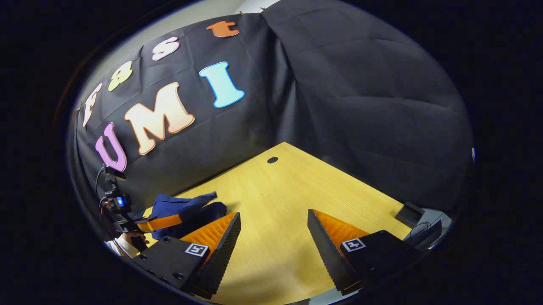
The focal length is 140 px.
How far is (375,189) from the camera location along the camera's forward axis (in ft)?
0.980

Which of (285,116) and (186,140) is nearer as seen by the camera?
(186,140)

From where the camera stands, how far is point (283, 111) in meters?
0.851

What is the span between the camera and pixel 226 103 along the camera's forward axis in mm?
653

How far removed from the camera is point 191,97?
56.8cm

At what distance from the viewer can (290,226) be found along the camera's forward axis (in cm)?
32.1

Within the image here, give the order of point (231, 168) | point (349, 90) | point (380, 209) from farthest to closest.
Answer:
point (231, 168) > point (349, 90) > point (380, 209)

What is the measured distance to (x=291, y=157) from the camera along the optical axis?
0.663m

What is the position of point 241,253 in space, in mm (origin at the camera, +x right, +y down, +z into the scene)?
(-85, 304, 275)

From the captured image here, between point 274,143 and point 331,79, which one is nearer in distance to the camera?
point 331,79

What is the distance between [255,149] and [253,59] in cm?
66.0

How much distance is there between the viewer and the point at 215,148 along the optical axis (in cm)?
69.7

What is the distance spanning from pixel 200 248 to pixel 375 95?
0.773 m

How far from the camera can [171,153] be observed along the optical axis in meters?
0.584

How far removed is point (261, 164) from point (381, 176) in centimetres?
74.5

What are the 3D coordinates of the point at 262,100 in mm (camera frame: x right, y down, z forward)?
(-59, -368, 738)

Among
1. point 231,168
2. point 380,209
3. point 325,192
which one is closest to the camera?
point 380,209

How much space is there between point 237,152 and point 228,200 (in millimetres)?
340

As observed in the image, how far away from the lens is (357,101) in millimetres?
555

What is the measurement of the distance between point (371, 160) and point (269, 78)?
0.851 metres

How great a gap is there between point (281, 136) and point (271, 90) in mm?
342

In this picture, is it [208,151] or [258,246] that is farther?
[208,151]

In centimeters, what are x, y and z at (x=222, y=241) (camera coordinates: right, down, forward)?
(-4.0, 7.7, 8.2)
